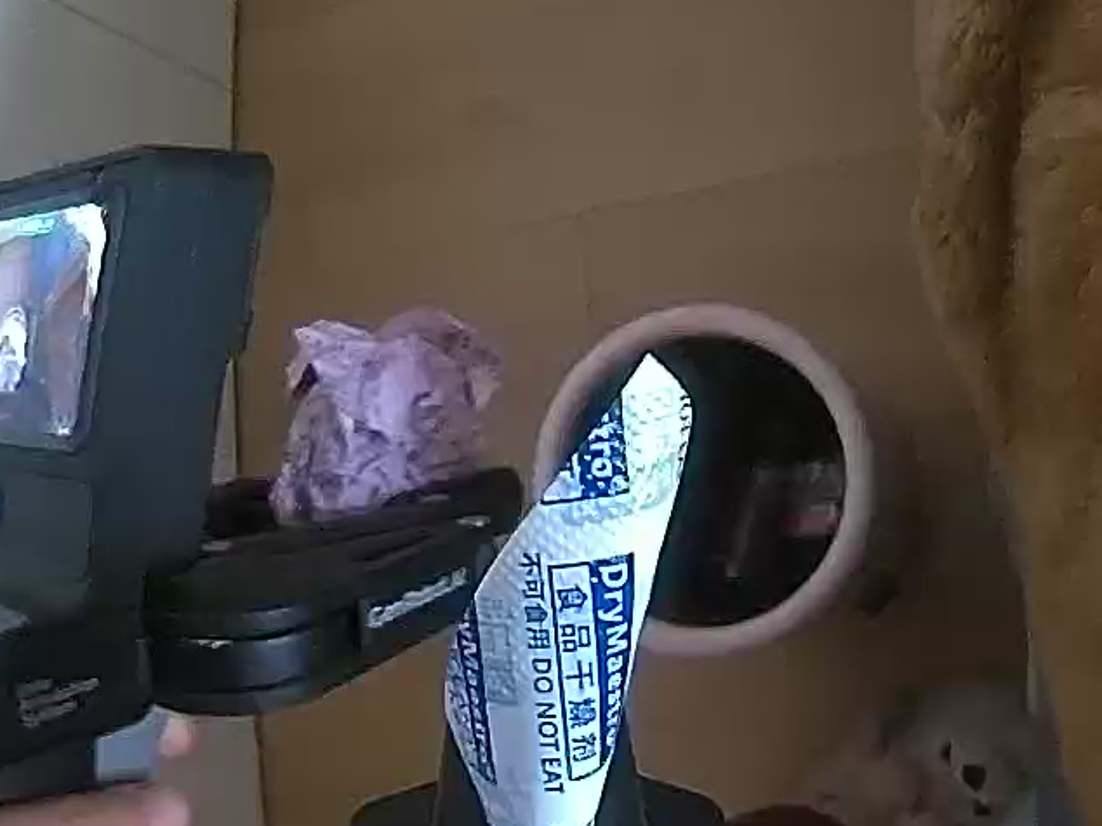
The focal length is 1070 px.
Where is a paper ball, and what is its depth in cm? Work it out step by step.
Position in the image: (385, 421)
Edges: (291, 406), (482, 432)
Apparent span = √((482 - 291)² + (432 - 406)²) = 193 px
Physical span ≈ 5.1 cm
Distance = focal length · physical span / apparent span = 1070 · 5.1 / 193 = 28.3 cm
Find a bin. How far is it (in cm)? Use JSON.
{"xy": [854, 491], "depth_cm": 49.6}
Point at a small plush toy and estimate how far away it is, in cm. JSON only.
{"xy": [941, 769], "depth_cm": 60.6}
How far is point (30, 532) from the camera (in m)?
0.17
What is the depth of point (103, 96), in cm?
82.5
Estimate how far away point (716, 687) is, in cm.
74.4
